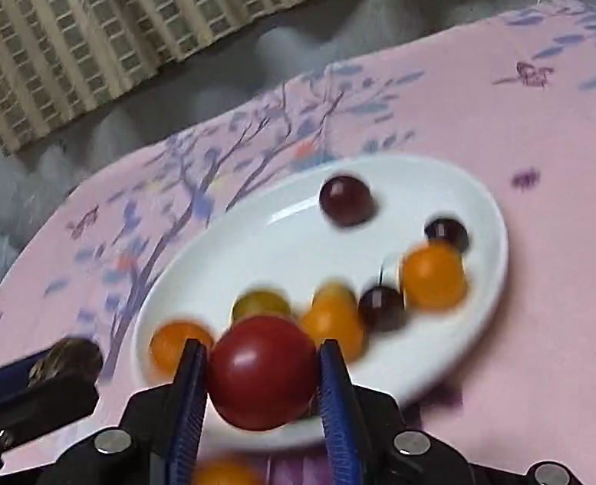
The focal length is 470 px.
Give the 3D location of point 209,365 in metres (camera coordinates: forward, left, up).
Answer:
(0.119, 0.023, -0.032)

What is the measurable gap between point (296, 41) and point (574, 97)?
83.4cm

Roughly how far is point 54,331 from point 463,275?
0.396 m

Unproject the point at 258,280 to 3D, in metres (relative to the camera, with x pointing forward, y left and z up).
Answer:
(0.362, 0.030, -0.029)

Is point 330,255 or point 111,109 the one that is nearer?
point 330,255

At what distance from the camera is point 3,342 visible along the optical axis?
0.459 m

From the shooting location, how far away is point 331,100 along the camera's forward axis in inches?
22.87

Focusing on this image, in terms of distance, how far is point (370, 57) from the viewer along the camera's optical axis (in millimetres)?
648

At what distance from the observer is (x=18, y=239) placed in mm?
1254

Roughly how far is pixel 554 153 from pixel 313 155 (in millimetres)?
249

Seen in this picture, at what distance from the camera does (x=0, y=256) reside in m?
1.212

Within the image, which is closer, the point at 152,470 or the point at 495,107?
the point at 152,470

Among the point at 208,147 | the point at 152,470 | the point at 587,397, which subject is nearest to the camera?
the point at 152,470

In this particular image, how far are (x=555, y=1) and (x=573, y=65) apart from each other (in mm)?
232

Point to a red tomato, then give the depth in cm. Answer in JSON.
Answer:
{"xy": [262, 370], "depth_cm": 11.3}

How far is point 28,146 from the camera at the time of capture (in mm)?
1312

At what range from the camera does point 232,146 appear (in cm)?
61.8

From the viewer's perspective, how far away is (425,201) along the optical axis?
33.5 centimetres
